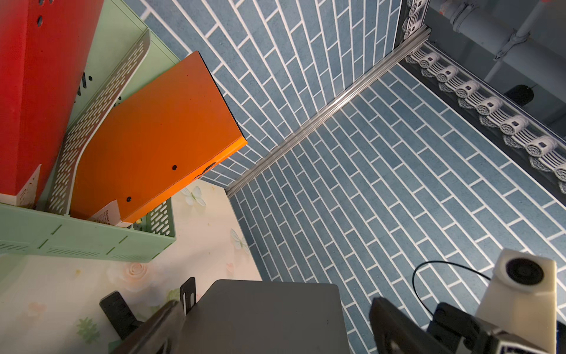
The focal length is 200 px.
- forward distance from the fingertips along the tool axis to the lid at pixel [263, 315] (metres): 0.099
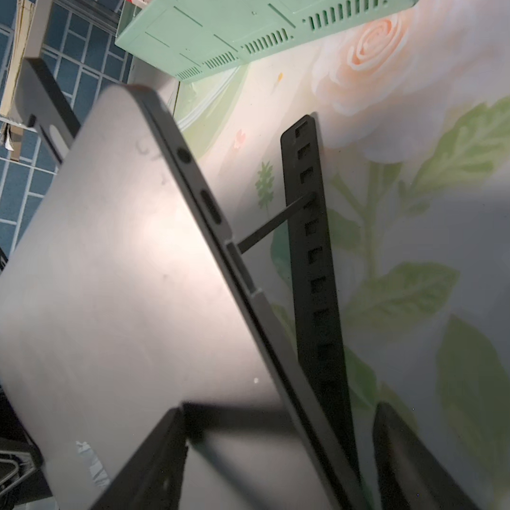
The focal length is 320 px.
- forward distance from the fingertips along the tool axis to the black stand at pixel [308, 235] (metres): 0.110
